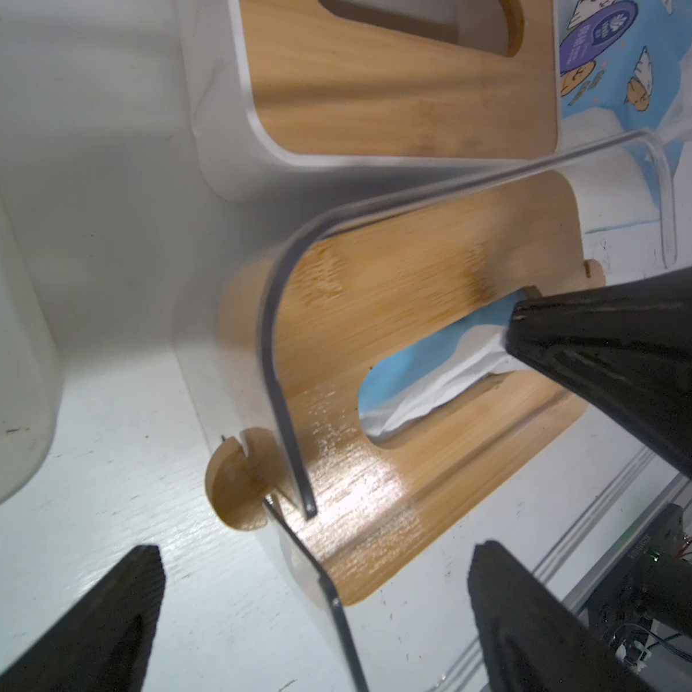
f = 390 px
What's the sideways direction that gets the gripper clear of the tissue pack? left
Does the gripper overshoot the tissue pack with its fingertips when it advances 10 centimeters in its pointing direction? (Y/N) N
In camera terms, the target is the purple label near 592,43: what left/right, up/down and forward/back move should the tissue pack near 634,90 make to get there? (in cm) left: 0.7, up: 4.4, forward: 2.5
